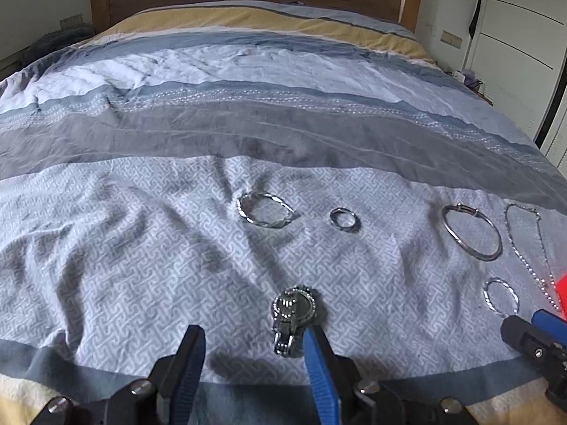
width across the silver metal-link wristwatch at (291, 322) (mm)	23
